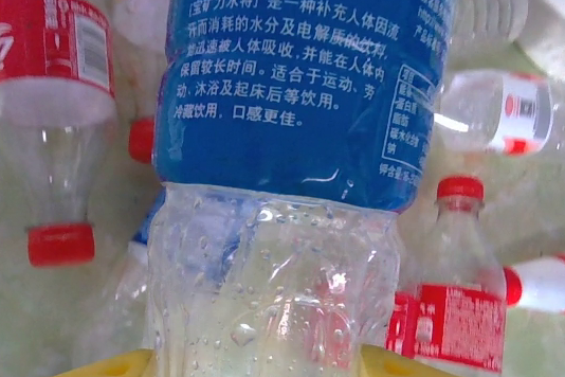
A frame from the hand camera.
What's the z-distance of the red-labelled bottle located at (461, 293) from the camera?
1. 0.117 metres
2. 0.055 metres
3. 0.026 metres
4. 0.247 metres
4.
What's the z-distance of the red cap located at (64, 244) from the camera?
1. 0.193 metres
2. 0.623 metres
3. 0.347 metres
1.
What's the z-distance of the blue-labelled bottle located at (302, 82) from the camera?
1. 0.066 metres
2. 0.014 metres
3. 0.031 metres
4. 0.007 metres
1.
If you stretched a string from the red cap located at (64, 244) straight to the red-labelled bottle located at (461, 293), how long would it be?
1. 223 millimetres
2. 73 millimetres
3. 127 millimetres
1.
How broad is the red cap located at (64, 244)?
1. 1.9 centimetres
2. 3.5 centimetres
1.
